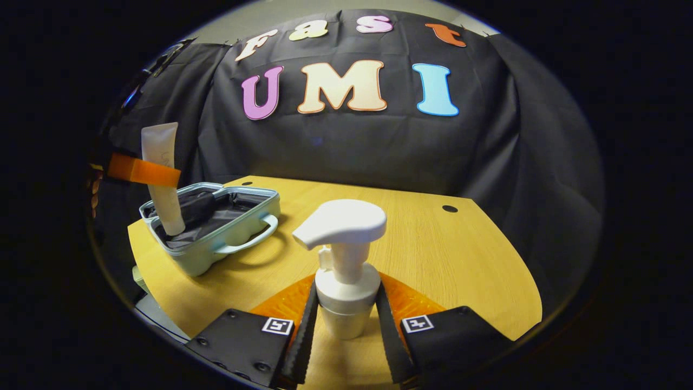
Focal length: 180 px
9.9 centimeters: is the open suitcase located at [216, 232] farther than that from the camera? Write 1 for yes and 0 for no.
1
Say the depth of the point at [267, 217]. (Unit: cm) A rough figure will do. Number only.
36
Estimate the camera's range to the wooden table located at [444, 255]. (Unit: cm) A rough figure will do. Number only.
30
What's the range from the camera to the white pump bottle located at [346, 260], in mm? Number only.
94
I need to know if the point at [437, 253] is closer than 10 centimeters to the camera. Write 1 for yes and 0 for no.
0
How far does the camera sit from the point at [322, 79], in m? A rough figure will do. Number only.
0.57
